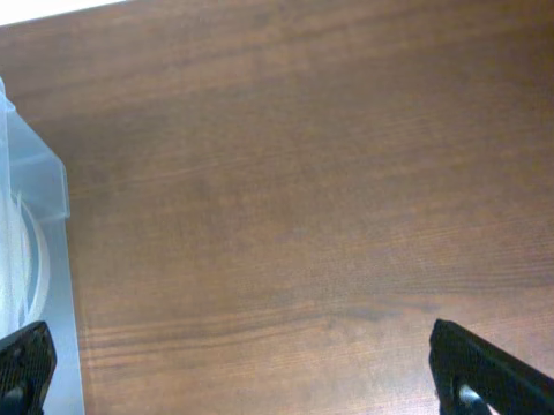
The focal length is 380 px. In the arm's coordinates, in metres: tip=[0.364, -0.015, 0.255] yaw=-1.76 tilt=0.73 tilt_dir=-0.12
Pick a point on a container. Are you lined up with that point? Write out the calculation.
Container: at (7, 183)
Spot straight below the gripper: (252, 328)
Offset right in the image ≈ -0.171 m
Offset up in the image ≈ 0.099 m
Image right, in the arm's axes = (cos(yaw), sin(yaw)) = (cos(-1.76), sin(-1.76)) = (-0.188, -0.982)
Image up, in the arm's axes = (-sin(yaw), cos(yaw)) = (0.982, -0.188)
Move = offset right × image right + offset up × image up = -0.171 × (-0.188, -0.982) + 0.099 × (0.982, -0.188) = (0.129, 0.149) m
Target = tip + move = (0.364, -0.015) + (0.129, 0.149) = (0.493, 0.134) m
Length of the move = √(0.129² + 0.149²) = 0.197 m
Lined up (within 0.02 m)? 0.197 ≥ 0.02, so no
